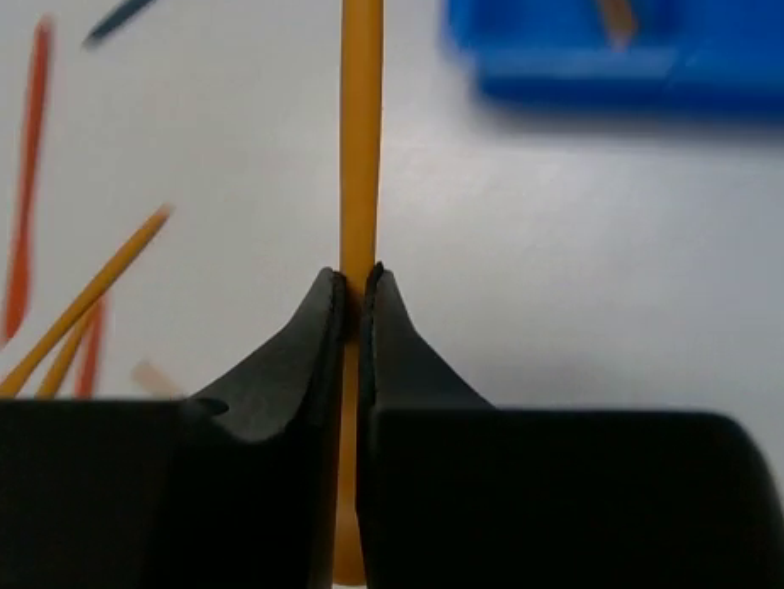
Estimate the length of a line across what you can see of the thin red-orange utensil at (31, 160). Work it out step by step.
True span: about 18.9 cm
Edge pixels: (11, 338), (48, 17)
Apparent span = sqrt((48 - 11)^2 + (338 - 17)^2) = 323 px
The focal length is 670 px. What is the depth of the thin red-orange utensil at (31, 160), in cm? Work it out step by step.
Distance = focal length * true span / apparent span = 670 * 18.9 / 323 = 39.2 cm
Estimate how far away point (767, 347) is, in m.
0.300
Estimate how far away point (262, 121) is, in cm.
35.9
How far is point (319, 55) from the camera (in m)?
0.355
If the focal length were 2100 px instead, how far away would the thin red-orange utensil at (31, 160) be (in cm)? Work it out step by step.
Distance = focal length * true span / apparent span = 2100 * 18.9 / 323 = 122.9 cm
